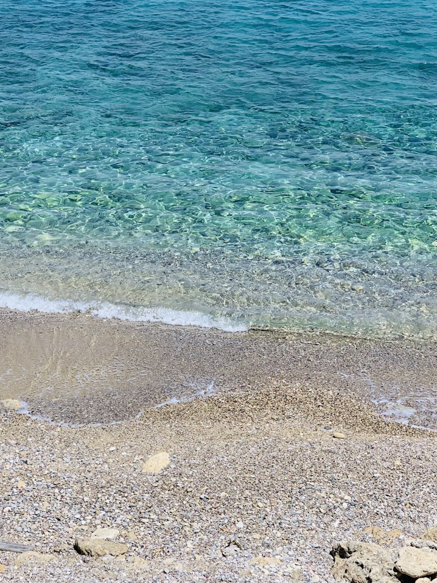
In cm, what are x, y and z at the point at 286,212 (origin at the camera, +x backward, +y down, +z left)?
(-1494, -154, -132)

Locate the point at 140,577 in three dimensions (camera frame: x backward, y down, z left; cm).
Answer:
(-688, 250, 68)

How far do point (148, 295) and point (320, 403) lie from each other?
3.85 metres

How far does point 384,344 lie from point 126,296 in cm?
419

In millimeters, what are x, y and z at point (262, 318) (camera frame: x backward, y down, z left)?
(-11982, 417, -684)

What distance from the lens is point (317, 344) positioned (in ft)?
37.3

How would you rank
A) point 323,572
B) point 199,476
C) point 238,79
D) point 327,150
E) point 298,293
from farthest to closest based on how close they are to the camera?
point 238,79
point 327,150
point 298,293
point 199,476
point 323,572

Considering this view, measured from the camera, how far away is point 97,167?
16920 mm

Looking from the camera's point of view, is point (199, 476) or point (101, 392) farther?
point (101, 392)

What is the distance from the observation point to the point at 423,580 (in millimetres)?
6485

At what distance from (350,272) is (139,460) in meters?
5.79

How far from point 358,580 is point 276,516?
121 centimetres

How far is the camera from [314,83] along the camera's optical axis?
67.3ft

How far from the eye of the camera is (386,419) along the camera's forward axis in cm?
983

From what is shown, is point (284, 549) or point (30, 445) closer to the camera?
point (284, 549)

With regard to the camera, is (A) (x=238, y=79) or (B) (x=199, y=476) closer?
(B) (x=199, y=476)

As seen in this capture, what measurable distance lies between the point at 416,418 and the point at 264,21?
1762 centimetres

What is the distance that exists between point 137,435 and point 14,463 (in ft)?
4.99

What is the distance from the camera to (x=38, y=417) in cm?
989

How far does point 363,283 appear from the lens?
505 inches

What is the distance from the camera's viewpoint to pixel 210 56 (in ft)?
72.5

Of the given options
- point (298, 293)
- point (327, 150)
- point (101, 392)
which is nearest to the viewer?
point (101, 392)

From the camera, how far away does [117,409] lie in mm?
10048
